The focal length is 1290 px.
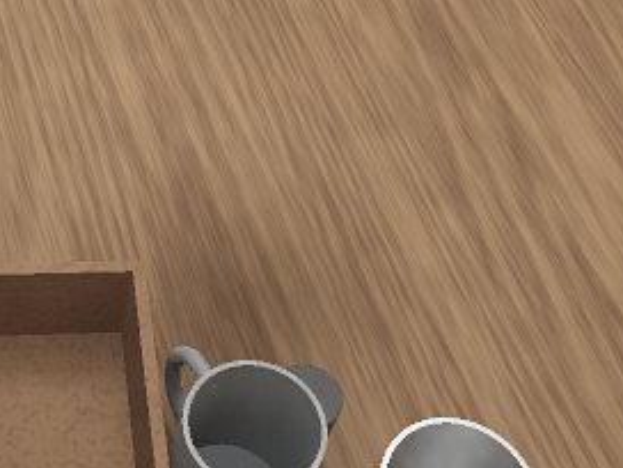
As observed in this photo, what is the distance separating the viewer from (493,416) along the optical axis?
0.86m

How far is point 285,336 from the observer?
86.1cm

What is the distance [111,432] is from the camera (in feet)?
2.59

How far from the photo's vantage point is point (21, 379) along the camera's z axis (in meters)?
0.80

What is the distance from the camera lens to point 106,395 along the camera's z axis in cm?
80.4

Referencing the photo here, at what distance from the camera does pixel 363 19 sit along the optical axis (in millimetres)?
1049

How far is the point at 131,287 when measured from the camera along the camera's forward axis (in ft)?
2.56
